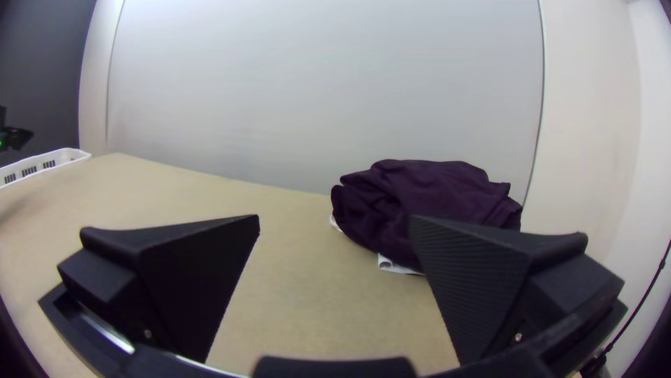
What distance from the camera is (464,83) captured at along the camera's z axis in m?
0.588

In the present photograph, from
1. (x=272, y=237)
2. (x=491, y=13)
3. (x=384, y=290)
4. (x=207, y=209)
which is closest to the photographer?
(x=384, y=290)

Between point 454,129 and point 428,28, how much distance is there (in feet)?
0.983

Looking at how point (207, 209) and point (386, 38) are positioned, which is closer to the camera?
point (207, 209)

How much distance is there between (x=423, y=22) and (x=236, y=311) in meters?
0.748

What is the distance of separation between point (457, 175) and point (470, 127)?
34.7cm

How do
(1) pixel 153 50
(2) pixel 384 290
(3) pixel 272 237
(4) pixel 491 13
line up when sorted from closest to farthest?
(2) pixel 384 290
(3) pixel 272 237
(4) pixel 491 13
(1) pixel 153 50

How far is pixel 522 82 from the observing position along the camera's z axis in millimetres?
554

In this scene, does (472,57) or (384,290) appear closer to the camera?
(384,290)

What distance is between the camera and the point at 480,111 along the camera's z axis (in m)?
0.597

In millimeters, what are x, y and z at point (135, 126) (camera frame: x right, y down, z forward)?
(-870, -148, 767)

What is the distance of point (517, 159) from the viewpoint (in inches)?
23.87

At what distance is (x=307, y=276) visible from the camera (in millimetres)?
281

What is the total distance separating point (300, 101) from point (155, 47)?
2.264ft

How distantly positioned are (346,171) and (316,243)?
344 millimetres

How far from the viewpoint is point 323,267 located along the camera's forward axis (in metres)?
0.303

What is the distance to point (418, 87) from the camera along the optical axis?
0.610 meters

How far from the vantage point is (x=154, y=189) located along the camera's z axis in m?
0.443

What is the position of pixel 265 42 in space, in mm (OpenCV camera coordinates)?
(-209, -352, 634)

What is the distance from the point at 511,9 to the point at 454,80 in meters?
0.365

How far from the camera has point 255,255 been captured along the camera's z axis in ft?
1.009

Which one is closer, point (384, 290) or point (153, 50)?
point (384, 290)

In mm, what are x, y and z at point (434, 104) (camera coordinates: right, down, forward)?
(271, -154, 613)
